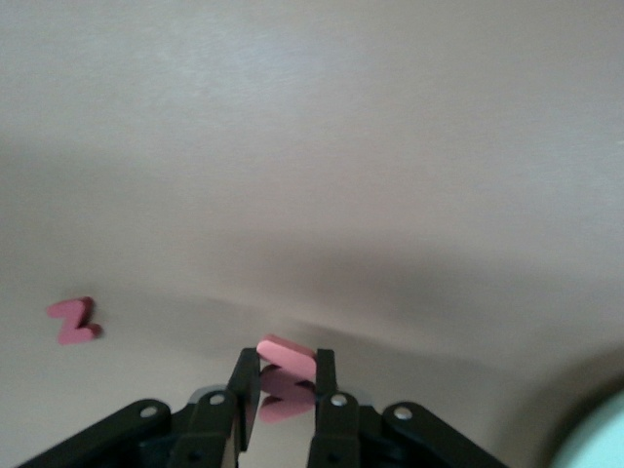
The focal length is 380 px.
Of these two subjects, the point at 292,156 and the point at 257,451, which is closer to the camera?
the point at 292,156

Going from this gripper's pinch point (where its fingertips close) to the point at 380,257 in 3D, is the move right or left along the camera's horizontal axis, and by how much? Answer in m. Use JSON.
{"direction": "right", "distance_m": 0.047}

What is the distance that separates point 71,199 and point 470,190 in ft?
0.71

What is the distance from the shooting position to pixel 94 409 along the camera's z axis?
0.23m

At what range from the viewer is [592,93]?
0.617 feet

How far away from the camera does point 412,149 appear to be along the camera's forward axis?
0.20 metres

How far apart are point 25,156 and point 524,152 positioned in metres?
0.27

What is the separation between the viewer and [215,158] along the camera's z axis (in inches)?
7.85

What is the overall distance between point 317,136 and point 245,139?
0.124 ft

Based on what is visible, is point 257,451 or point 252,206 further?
point 257,451

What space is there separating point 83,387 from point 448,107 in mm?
261

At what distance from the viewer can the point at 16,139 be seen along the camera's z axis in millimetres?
201

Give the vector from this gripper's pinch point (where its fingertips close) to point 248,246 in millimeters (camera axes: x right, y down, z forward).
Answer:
(-25, -54, 43)

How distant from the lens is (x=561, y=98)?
0.620 ft

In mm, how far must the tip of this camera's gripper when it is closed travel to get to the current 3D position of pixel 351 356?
61

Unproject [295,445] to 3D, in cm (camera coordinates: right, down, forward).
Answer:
(-1.1, 12.6, 22.6)

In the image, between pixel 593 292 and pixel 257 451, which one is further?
pixel 257 451

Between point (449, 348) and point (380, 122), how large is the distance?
0.13m

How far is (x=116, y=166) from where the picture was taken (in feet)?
0.66

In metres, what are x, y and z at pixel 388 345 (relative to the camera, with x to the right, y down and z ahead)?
(0.042, 0.062, 0.214)

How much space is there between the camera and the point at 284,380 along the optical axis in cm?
15.3

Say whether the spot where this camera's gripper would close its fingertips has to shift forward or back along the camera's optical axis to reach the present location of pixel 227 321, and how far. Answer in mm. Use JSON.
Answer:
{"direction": "forward", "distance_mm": 50}

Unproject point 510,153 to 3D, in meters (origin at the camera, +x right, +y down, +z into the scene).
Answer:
(0.102, -0.042, 0.194)

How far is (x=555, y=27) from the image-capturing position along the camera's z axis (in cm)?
18.4

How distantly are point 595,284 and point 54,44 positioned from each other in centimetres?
31.4
